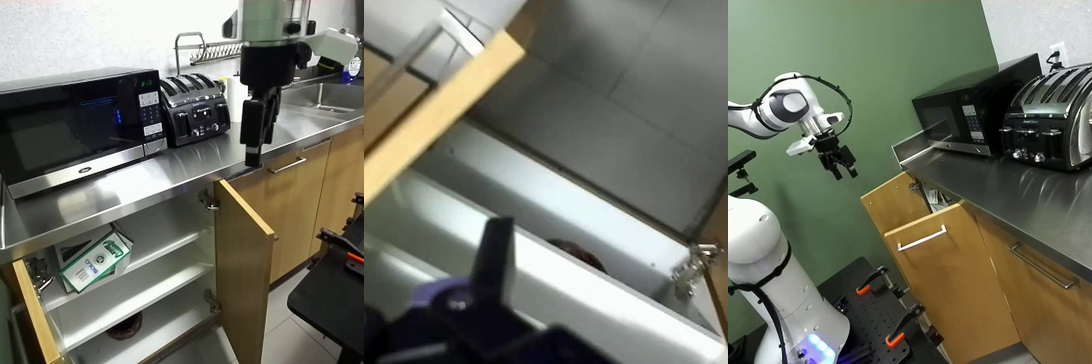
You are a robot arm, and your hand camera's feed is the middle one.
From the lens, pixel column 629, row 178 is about 1247 mm away.
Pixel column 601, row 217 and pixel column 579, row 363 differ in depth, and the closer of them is pixel column 579, row 363.
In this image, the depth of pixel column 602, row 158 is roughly 1233 mm.
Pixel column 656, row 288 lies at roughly 1179 mm from the camera.
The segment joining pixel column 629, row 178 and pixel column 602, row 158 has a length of 72 mm.
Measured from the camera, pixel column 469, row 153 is 1101 mm away.
